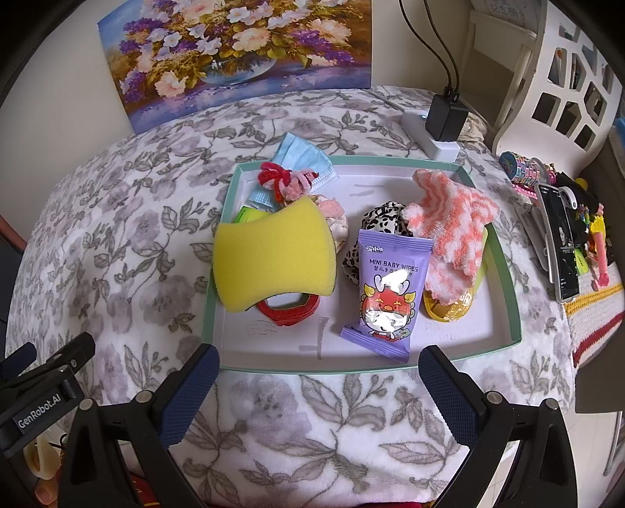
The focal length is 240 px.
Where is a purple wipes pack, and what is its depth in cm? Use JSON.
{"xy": [393, 263], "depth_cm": 18.0}
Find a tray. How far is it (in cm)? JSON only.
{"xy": [250, 344], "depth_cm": 20.2}
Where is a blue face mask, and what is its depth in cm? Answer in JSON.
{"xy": [296, 154], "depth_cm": 23.1}
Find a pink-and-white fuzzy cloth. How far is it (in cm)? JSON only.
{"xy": [452, 214], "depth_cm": 17.0}
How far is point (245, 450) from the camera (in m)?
0.162
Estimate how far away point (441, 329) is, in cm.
19.8
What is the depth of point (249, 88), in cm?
38.1
